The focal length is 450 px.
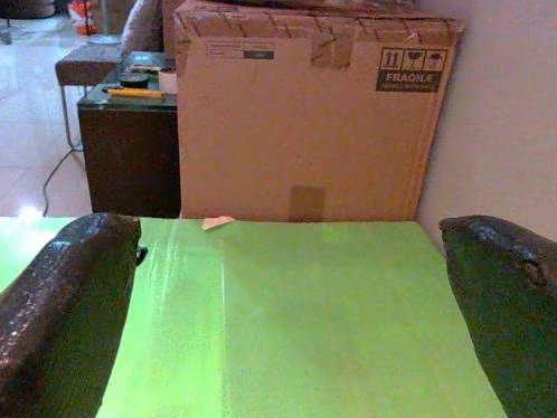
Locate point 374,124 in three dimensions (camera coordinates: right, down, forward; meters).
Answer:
(0.115, -0.103, 0.553)

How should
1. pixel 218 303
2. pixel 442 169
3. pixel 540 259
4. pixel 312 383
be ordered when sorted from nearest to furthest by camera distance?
pixel 540 259 < pixel 312 383 < pixel 218 303 < pixel 442 169

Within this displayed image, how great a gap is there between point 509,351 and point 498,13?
0.484 meters

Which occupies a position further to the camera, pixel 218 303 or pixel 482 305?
pixel 218 303

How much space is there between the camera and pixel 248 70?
50.4 centimetres

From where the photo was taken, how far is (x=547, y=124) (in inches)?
15.95

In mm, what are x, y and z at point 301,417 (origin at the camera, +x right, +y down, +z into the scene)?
(17, 157, 354)

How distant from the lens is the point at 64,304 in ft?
0.212

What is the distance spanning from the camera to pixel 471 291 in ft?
0.307

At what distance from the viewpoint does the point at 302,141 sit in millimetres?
554

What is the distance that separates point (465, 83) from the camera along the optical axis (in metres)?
0.518

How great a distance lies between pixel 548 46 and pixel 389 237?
0.274 meters

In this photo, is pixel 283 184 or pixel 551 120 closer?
pixel 551 120

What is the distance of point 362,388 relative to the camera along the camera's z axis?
1.260 feet

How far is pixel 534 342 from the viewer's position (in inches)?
3.00

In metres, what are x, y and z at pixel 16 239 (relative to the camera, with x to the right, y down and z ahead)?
(-0.305, 0.036, 0.517)

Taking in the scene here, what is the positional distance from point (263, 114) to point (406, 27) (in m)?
0.186

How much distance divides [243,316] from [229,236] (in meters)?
0.136

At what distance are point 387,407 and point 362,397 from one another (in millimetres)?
20

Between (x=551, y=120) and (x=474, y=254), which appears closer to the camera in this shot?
(x=474, y=254)

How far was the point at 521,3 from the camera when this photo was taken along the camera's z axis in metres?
0.435

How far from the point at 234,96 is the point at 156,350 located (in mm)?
285

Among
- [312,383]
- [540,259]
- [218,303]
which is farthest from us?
[218,303]
